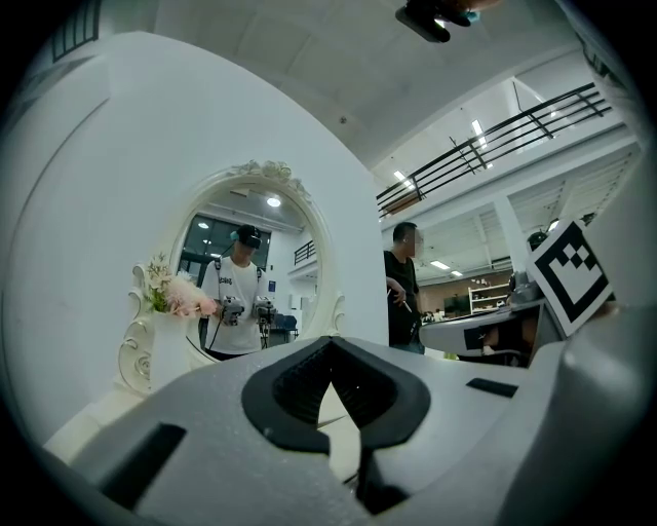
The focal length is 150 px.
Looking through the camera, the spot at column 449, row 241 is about 115.9 inches away.
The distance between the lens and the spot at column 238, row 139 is 16.8 inches.
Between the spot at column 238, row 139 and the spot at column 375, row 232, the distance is 29.8 inches.
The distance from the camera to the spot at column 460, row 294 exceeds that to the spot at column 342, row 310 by 160.0 inches.
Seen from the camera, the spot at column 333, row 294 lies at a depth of 20.3 inches.
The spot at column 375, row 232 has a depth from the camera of 32.2 inches.
